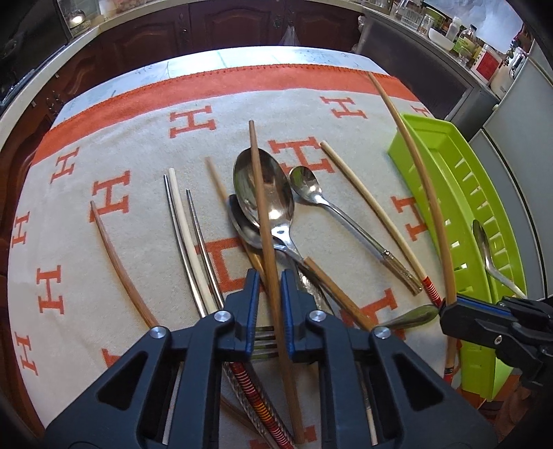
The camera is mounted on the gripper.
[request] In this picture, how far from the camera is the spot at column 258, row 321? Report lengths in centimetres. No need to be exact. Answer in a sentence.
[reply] The spot at column 258, row 321 appears at a camera distance of 12 centimeters.
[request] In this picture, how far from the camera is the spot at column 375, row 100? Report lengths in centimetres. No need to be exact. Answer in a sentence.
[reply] The spot at column 375, row 100 appears at a camera distance of 24 centimeters.
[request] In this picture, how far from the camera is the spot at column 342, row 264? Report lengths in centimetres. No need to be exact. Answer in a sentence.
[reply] The spot at column 342, row 264 appears at a camera distance of 14 centimeters.
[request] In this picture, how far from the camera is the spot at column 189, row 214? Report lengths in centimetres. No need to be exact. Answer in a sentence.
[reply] The spot at column 189, row 214 appears at a camera distance of 15 centimeters.
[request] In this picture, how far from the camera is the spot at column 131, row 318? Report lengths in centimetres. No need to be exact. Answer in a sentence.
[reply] The spot at column 131, row 318 appears at a camera distance of 11 centimeters.
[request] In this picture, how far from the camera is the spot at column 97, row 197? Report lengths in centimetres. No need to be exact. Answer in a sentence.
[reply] The spot at column 97, row 197 appears at a camera distance of 14 centimeters.
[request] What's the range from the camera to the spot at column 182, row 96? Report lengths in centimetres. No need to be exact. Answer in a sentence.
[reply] The range from the camera to the spot at column 182, row 96 is 21 centimeters.
